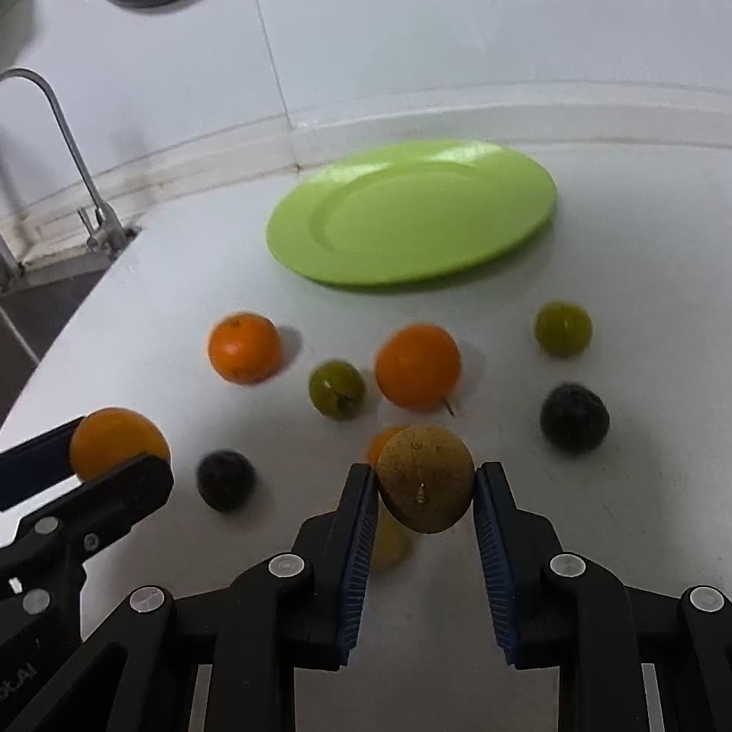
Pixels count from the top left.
**I need the width of the green fruit at x=335, y=385. Give it in millimeters. Digits only.**
27

**I need the width of the brownish-yellow round fruit at x=424, y=467. Give it in millimeters. Digits only.**
23

**From this vantage point, how far off is the small orange fruit at x=242, y=346 in millimeters? Digits only.**
235

